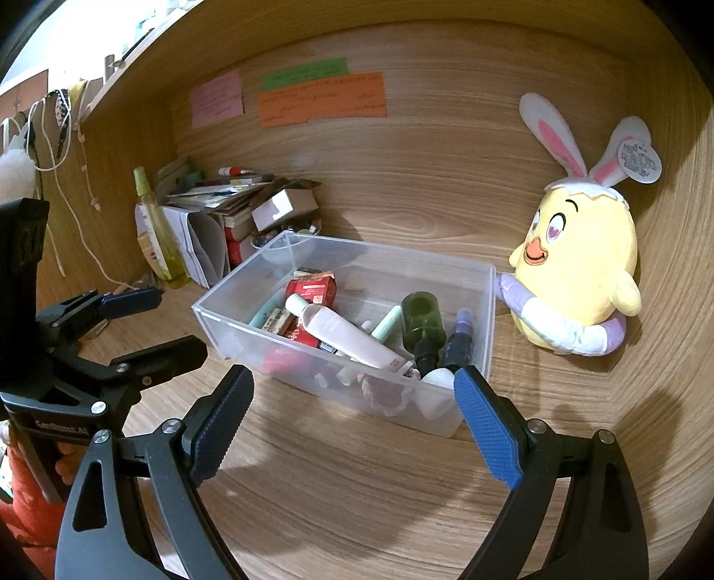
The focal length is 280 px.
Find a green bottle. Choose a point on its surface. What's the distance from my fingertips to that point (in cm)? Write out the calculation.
Where the fingertips would meet: at (353, 372), depth ≈ 12.9 cm
Green bottle: at (422, 329), depth ≈ 24.5 cm
Ahead = object depth - fingertip depth = 24.5 - 12.9 = 11.6 cm
Right of the fingertips ≈ 6.4 cm
Down from the fingertips ≈ -0.6 cm
Distance = √(ahead² + right² + down²) = √(11.6² + 6.4² + (-0.6)²) = 13.3 cm
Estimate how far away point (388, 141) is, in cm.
31.5
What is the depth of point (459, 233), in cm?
35.1
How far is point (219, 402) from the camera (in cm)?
8.2
